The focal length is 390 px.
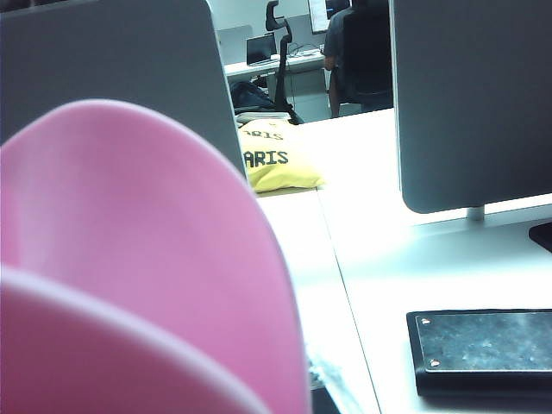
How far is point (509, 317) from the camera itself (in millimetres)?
330

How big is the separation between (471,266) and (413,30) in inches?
10.89

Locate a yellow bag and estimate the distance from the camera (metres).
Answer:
(280, 155), 0.745 metres

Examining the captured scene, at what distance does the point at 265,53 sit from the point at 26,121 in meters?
3.304

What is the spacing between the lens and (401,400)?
30.9cm

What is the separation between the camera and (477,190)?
1.707ft

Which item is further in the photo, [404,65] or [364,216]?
[364,216]

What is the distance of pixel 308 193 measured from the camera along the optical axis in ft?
2.393

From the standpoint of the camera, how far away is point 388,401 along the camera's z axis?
31.1cm

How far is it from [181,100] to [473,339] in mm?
391

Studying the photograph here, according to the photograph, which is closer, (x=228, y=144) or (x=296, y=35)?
(x=228, y=144)

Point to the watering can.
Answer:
(139, 276)

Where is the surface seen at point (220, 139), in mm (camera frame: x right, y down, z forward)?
(-76, -83, 490)

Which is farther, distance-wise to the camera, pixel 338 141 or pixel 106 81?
pixel 338 141

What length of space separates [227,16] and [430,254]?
480.1 cm

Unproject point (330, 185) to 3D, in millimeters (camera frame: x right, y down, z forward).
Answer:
(95, -40, 746)

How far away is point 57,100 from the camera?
0.467 meters

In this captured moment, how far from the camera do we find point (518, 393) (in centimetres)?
28.5

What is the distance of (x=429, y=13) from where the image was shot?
1.446ft
